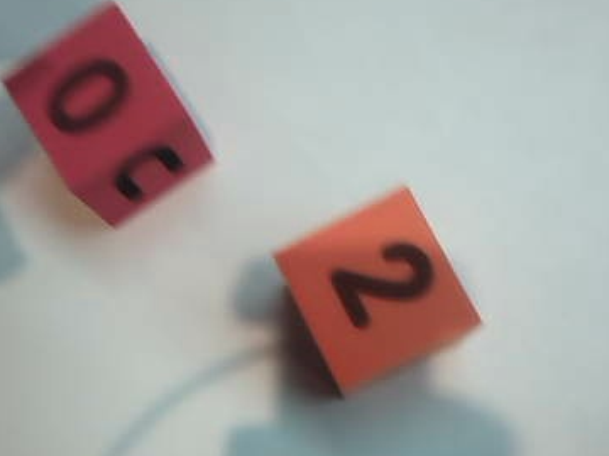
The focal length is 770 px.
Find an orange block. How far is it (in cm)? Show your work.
Pixel: (381, 299)
Endpoints: (340, 220), (412, 358)
Apparent size = √((412 - 340)² + (358 - 220)²) = 156 px
True size ≈ 5.1 cm
Depth = focal length × true size / apparent size = 770 × 5.1 / 156 = 25.2 cm
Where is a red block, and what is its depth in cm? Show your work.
Pixel: (110, 122)
Endpoints: (56, 40), (159, 195)
Apparent size = √((159 - 56)² + (195 - 40)²) = 186 px
True size ≈ 6.8 cm
Depth = focal length × true size / apparent size = 770 × 6.8 / 186 = 28.2 cm
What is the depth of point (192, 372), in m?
0.307
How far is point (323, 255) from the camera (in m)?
0.255
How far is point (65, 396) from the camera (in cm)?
31.3
